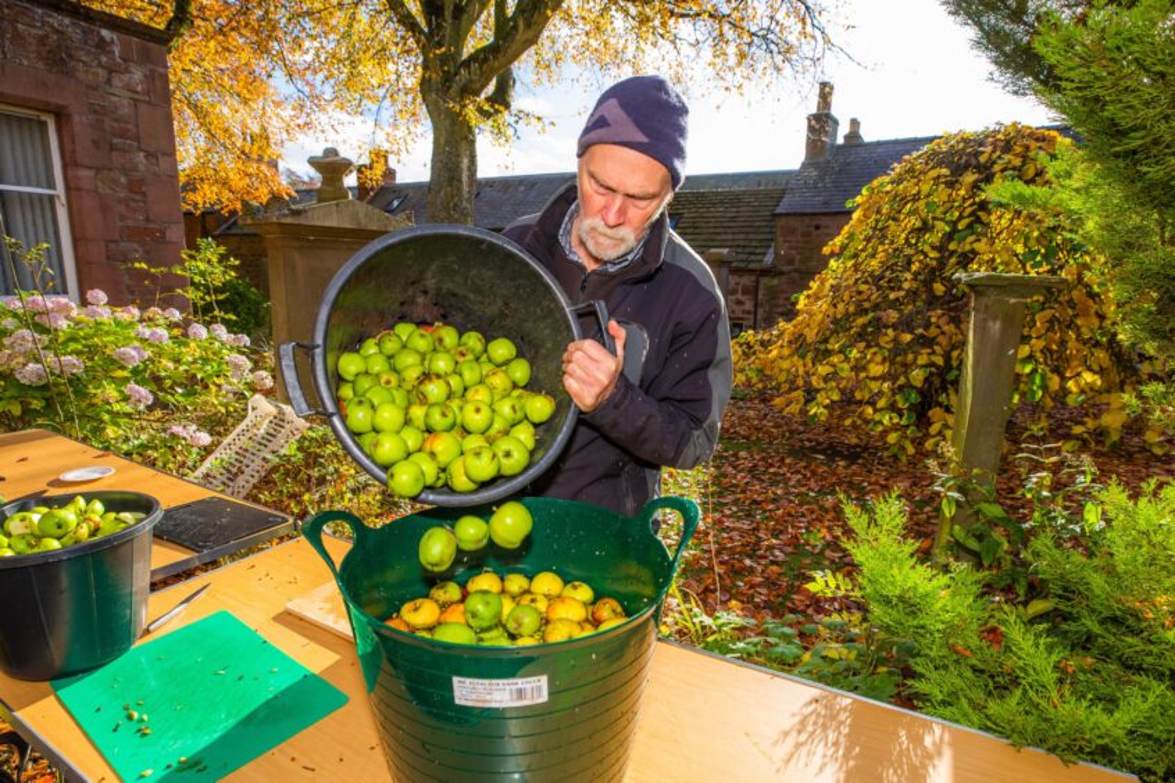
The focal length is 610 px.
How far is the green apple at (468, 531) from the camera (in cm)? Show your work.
Endpoints: (471, 515), (471, 552)
Real size ≈ 7.9 cm
Size in pixels = 552 - 515 = 37 px
Depth = focal length · real size / size in pixels = 610 · 7.9 / 37 = 130.2 cm
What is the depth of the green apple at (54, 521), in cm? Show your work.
Endpoints: (36, 523), (77, 523)
Real size ≈ 9.0 cm
Size in pixels = 77 - 36 = 41 px
Depth = focal length · real size / size in pixels = 610 · 9.0 / 41 = 133.9 cm
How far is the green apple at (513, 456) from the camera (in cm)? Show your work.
Endpoints: (507, 435), (517, 475)
Real size ≈ 8.6 cm
Size in pixels = √((517 - 507)² + (475 - 435)²) = 41 px
Depth = focal length · real size / size in pixels = 610 · 8.6 / 41 = 128.0 cm
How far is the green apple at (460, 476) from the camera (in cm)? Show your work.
Endpoints: (455, 458), (472, 491)
Real size ≈ 7.7 cm
Size in pixels = √((472 - 455)² + (491 - 458)²) = 37 px
Depth = focal length · real size / size in pixels = 610 · 7.7 / 37 = 126.9 cm
